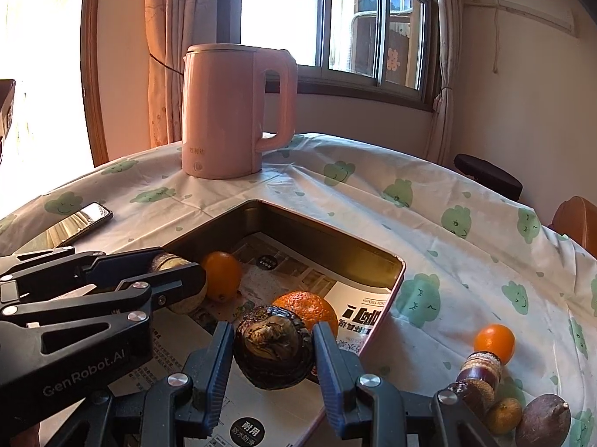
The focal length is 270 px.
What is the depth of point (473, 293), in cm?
21.1
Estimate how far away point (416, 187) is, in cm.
32.6
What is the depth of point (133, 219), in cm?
30.0
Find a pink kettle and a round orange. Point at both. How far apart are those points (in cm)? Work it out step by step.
Pink kettle: at (225, 143), depth ≈ 37.1 cm
Round orange: at (310, 308), depth ≈ 15.5 cm
Offset in the image plane ≈ 22.3 cm
Depth offset = 37.1 - 15.5 = 21.6 cm
Straight-line distance = sqrt(offset in the image plane^2 + depth offset^2) = sqrt(22.3^2 + 21.6^2) = 31.0 cm
